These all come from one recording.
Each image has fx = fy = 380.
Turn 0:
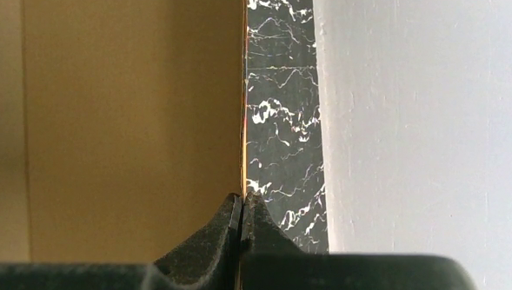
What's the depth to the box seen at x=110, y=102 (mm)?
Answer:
approximately 177 mm
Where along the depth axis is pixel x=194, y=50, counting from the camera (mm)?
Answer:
approximately 167 mm
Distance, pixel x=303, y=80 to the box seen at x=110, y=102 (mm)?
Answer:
approximately 408 mm
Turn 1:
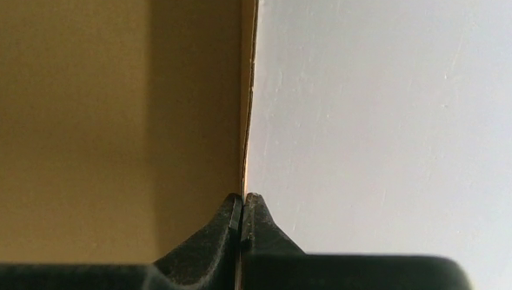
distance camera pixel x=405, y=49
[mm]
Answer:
approximately 531 mm
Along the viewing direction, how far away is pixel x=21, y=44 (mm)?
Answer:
approximately 171 mm
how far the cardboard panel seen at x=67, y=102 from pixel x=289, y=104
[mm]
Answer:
approximately 449 mm
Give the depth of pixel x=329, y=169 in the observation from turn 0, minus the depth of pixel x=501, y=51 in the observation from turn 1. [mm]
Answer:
140 mm
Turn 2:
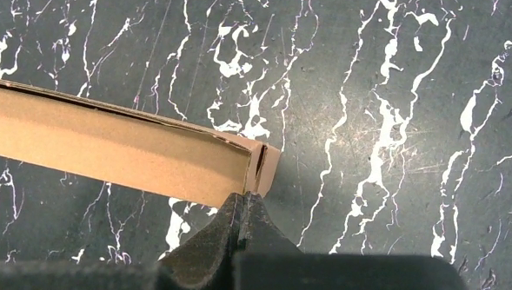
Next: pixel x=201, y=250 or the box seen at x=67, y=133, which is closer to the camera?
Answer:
pixel x=201, y=250
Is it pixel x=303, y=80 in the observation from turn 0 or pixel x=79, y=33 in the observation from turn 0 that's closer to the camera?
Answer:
pixel x=79, y=33 in the observation from turn 0
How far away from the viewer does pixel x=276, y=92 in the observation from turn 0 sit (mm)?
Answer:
approximately 483 mm
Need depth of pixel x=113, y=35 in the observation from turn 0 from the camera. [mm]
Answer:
approximately 176 mm
